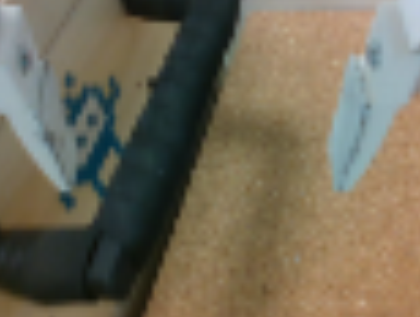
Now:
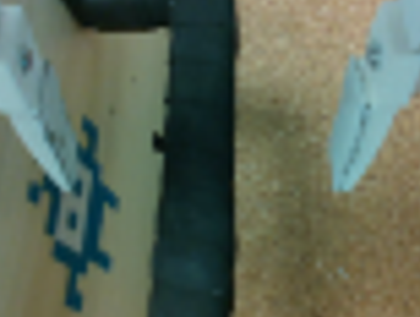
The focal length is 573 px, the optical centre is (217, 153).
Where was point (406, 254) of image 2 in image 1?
[353, 254]
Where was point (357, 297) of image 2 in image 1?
[302, 280]
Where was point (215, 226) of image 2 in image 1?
[173, 134]
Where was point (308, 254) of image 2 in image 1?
[272, 240]
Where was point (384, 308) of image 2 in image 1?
[323, 292]
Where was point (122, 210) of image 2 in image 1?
hidden
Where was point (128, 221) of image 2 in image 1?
hidden
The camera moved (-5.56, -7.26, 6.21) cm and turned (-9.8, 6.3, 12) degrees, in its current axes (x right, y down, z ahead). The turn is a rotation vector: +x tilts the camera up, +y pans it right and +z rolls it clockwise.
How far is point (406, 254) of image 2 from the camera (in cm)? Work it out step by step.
In image 1: (353, 254)
Lens distortion: small
Without the rotation = (353, 254) rotated by (9.8, -6.3, -12) degrees = (294, 132)
Disparity in y = 132 - 254 = -122 px
Pixels from centre = 132 - 153 = -21 px
Depth = (focal length · move down - pixels from centre · move ahead) / disparity = (573 · (-7.26) - (-21) · 6.21) / (-122) = (-4159.98 - (-130.41)) / (-122) = -4029.57 / (-122) = 33.0 cm
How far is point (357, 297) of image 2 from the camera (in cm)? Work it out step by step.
In image 1: (302, 280)
Lens distortion: small
Without the rotation = (302, 280) rotated by (9.8, -6.3, -12) degrees = (251, 167)
Disparity in y = 167 - 297 = -130 px
Pixels from centre = 167 - 153 = 14 px
Depth = (focal length · move down - pixels from centre · move ahead) / disparity = (573 · (-7.26) - 14 · 6.21) / (-130) = (-4159.98 - 86.94) / (-130) = -4246.92 / (-130) = 32.7 cm
